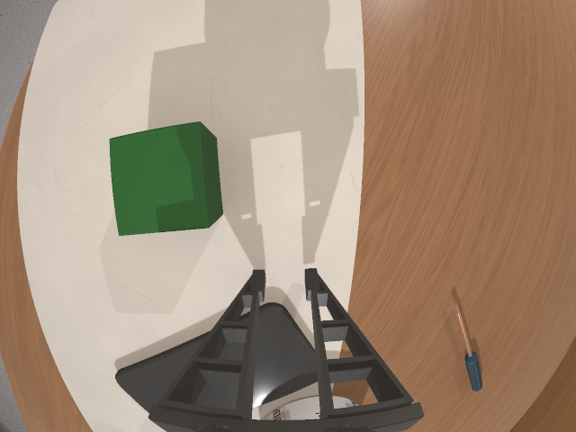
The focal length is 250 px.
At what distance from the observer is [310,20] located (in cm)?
12.1

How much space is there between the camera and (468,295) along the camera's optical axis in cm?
16.3

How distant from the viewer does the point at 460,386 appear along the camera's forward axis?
0.18 meters

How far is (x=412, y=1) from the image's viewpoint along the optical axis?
12.5 cm

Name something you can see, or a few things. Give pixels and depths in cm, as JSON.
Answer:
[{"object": "block", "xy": [166, 179], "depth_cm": 8.8}, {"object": "phone", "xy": [273, 365], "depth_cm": 14.0}, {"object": "screwdriver", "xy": [470, 356], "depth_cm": 16.6}]

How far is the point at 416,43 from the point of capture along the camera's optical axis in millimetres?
130

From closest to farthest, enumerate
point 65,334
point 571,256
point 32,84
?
1. point 32,84
2. point 65,334
3. point 571,256

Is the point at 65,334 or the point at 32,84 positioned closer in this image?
the point at 32,84

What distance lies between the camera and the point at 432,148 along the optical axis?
141mm

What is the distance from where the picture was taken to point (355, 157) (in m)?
0.14

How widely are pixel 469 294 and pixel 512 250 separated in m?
0.06

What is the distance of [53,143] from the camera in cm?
11.2

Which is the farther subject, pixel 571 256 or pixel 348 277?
pixel 571 256

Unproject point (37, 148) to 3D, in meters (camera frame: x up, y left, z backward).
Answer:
(0.046, 0.173, -0.110)

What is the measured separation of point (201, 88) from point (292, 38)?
0.197 feet

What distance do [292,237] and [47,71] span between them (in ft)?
0.70

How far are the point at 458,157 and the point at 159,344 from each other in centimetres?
23.8

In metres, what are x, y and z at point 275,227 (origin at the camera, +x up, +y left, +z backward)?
(-0.006, 0.007, -0.136)
